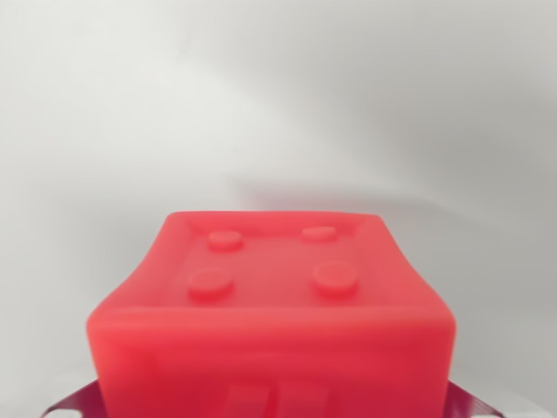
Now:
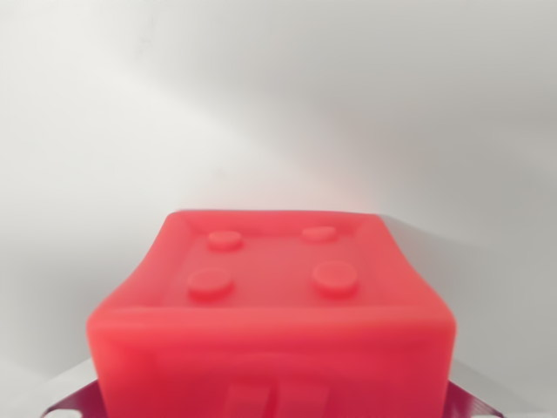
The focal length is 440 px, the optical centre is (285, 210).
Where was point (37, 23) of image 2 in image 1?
[103, 36]
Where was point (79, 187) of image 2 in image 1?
[130, 160]
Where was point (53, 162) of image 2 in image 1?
[111, 140]
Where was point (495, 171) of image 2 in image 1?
[443, 148]
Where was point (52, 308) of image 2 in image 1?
[106, 254]
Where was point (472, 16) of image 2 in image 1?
[423, 32]
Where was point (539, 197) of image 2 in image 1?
[477, 168]
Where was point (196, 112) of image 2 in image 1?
[219, 103]
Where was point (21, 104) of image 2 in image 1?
[88, 96]
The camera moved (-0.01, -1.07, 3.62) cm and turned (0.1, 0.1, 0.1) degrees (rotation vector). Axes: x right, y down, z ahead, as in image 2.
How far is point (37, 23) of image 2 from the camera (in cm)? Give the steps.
In image 1: (103, 36)
Lens distortion: small
With the camera's turn undone = (103, 36) rotated by (-0.1, -0.1, -0.1) degrees = (102, 37)
Shift in x = 102 - 37 = 65 px
Pixels from centre = 102 - 285 = -183 px
Depth = (focal length * move right - pixels from centre * move ahead) / shift = (440 * (-0.01) - (-183) * 3.62) / 65 = (-4.4 - (-662.46)) / 65 = 658.06 / 65 = 10.1 cm
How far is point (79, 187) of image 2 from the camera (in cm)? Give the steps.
In image 1: (130, 160)
Lens distortion: small
With the camera's turn undone = (130, 160) rotated by (-0.1, -0.1, -0.1) degrees = (129, 161)
Shift in x = 129 - 79 = 50 px
Pixels from centre = 129 - 285 = -156 px
Depth = (focal length * move right - pixels from centre * move ahead) / shift = (440 * (-0.01) - (-156) * 3.62) / 50 = (-4.4 - (-564.72)) / 50 = 560.32 / 50 = 11.2 cm
